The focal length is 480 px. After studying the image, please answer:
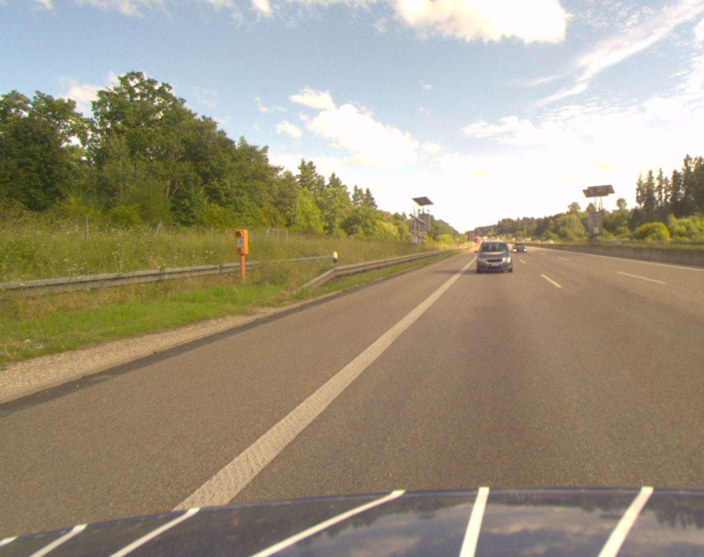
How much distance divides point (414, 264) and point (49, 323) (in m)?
24.5

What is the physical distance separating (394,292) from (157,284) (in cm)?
681

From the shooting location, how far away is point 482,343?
772cm

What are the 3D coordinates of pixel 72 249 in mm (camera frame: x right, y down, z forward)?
(-8348, -1024, 18446)

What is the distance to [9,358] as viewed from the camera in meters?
8.33

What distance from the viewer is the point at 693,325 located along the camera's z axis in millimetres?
7571

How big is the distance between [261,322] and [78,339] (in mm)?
3297

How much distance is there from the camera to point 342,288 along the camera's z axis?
1771 centimetres

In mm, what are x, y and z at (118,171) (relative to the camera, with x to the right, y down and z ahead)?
(-23433, -11663, 59998)

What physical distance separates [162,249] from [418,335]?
15.1 metres

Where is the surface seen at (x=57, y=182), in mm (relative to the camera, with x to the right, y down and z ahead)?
(-23443, -8366, 48855)

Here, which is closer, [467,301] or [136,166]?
[467,301]

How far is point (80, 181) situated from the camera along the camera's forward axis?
60.0m

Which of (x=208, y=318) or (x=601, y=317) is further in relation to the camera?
(x=208, y=318)

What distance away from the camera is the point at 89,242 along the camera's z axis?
63.1 ft

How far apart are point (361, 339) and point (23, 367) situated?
4512 mm

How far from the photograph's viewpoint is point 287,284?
18.1 metres

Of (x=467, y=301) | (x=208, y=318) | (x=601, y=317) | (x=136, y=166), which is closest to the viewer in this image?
(x=601, y=317)

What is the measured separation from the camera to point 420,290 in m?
17.0

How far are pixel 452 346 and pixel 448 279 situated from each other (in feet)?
45.8

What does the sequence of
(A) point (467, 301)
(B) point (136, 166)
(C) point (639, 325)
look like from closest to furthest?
(C) point (639, 325), (A) point (467, 301), (B) point (136, 166)

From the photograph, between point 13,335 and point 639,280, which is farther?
point 639,280

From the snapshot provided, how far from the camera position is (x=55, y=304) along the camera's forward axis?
433 inches
